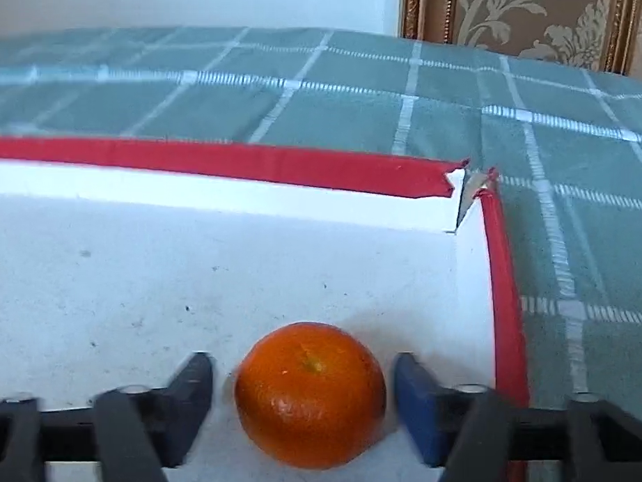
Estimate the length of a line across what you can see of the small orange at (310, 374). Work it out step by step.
Physical size ≈ 4.3 cm
Endpoints: (310, 322), (310, 469)
Apparent size = 469 − 322 = 147 px
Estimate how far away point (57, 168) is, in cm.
25.9
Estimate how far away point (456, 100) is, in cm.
37.7
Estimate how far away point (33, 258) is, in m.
0.223
